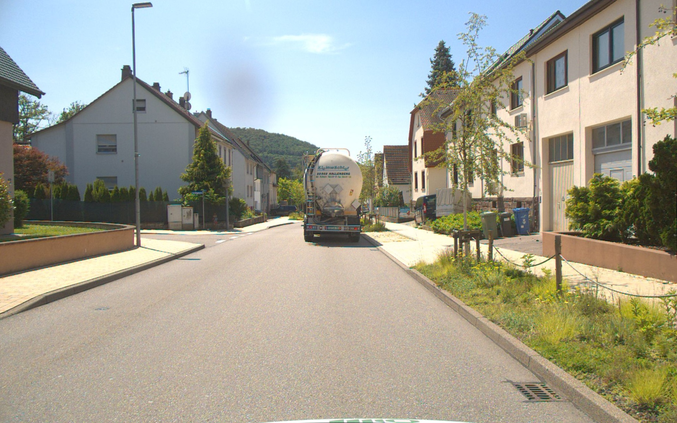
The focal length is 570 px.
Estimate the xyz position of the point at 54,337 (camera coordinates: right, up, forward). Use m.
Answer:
(-3.50, -1.49, 6.88)

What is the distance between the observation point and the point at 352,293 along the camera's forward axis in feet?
34.8

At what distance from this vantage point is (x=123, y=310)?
8.65 meters

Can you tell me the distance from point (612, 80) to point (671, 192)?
8.37 m

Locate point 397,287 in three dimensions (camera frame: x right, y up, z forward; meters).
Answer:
(1.06, -1.49, 11.17)

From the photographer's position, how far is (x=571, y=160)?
21205 millimetres

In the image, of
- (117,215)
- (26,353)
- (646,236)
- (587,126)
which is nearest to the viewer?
(26,353)

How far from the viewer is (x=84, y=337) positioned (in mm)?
6902

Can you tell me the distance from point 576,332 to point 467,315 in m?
2.29

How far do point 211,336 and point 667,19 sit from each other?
5477 millimetres

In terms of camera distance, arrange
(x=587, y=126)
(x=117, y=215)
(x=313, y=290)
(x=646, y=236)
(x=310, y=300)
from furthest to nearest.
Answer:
(x=117, y=215) → (x=587, y=126) → (x=646, y=236) → (x=313, y=290) → (x=310, y=300)

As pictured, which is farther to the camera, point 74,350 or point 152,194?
point 152,194

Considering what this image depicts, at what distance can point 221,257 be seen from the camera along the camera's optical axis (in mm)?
17786

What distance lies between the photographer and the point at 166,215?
34.9 m

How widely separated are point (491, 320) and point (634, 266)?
5.40 metres

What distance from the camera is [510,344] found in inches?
247

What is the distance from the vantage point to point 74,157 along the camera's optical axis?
41761mm

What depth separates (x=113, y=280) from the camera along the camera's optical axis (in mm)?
11911

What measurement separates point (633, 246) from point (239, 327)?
8.04 m

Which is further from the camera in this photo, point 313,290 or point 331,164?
point 331,164

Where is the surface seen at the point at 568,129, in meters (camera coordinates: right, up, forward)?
(8.21, 2.73, 20.83)

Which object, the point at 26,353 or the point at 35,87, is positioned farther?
the point at 35,87

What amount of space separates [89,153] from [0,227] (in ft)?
101
